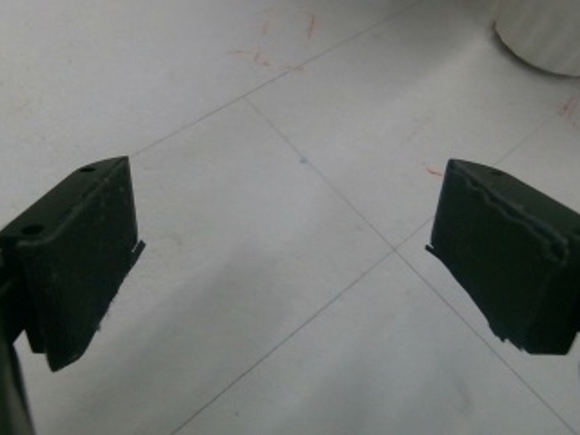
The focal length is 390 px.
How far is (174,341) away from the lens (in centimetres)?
12.3

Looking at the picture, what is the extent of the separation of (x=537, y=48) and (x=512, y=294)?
0.533 feet

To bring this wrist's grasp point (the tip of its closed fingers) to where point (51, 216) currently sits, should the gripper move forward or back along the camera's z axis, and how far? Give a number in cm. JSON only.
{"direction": "back", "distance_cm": 3.9}

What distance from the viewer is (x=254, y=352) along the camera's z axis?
0.408ft

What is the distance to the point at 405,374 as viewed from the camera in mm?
127

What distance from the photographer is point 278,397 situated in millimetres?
119

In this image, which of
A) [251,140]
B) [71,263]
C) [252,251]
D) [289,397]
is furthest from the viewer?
[251,140]

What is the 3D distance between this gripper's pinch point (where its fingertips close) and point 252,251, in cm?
3.8

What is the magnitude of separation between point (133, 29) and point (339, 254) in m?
0.148

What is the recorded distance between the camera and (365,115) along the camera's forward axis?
0.178 metres

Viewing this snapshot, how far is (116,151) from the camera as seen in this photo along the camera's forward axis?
0.503 ft

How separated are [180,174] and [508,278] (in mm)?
116

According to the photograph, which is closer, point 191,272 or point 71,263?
point 71,263

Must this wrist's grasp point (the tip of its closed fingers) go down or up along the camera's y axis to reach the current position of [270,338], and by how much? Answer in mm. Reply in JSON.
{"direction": "down", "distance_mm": 44}

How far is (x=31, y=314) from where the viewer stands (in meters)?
0.068

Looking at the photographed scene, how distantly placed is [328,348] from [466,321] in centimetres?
4.9

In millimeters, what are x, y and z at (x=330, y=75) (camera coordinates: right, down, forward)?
(19, -67, 187)

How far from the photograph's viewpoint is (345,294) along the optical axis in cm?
13.8

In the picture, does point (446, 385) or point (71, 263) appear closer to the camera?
point (71, 263)

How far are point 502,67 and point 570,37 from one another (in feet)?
0.092

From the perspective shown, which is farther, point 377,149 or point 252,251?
point 377,149

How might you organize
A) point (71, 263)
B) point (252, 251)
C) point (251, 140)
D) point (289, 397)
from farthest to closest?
point (251, 140)
point (252, 251)
point (289, 397)
point (71, 263)

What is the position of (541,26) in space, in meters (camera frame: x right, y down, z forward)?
(0.111, -0.085, 0.183)

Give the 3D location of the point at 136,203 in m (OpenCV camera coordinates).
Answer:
(-0.058, -0.005, 0.144)

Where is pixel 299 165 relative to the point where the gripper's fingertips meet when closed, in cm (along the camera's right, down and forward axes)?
(0.8, -1.6, 5.3)

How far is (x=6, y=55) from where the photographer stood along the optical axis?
170 millimetres

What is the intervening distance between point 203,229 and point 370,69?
11.4cm
